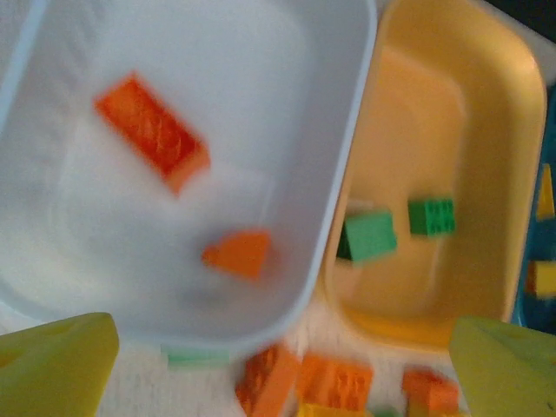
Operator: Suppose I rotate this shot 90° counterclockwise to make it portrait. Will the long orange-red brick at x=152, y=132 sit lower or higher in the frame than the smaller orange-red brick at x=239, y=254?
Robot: Lower.
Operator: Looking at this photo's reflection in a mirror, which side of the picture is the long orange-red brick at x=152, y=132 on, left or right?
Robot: Right.
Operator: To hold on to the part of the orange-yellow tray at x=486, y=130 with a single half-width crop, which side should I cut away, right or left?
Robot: Left.
